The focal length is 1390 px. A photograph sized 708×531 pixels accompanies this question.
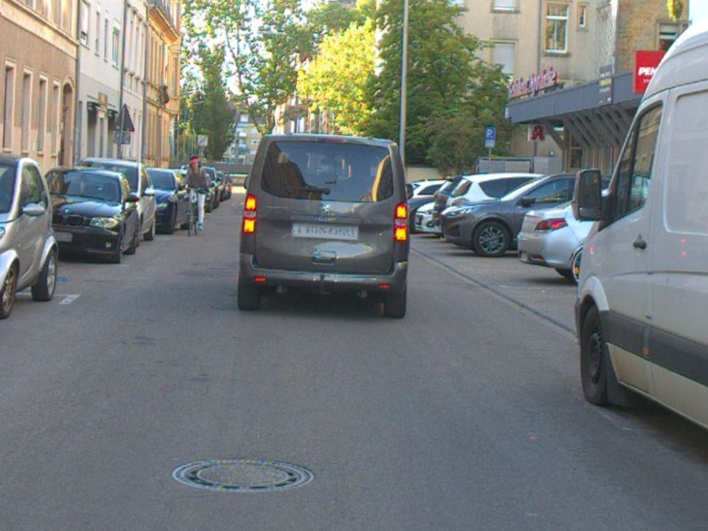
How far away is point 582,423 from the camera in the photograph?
29.1 feet

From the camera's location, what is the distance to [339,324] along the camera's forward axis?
14.1 m

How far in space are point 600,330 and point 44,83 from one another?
28397 millimetres

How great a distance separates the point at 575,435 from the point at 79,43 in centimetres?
3496

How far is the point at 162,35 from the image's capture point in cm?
7146

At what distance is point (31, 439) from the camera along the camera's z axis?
25.0 ft

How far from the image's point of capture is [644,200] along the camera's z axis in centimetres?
937

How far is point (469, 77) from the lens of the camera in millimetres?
67308

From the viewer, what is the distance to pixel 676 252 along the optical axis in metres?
8.26

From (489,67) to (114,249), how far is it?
43.1 meters

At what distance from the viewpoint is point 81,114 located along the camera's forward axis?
4344 cm

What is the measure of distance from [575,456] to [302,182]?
7064 mm

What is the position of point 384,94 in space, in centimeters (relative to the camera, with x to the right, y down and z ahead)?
(136, -726, 6169)

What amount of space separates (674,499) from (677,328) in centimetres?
159

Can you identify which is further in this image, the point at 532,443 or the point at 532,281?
the point at 532,281

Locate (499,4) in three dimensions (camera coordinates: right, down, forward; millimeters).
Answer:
(7101, -12136, 67427)

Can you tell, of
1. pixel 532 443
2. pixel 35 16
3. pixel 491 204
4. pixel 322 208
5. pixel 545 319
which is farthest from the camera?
pixel 35 16

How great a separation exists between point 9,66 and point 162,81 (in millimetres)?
42526

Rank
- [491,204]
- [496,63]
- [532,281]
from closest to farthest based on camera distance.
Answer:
1. [532,281]
2. [491,204]
3. [496,63]

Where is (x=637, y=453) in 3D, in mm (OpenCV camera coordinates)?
(1607, 1011, 8035)

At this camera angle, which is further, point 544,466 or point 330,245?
point 330,245

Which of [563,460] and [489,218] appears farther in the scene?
[489,218]

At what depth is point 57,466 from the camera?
23.0ft
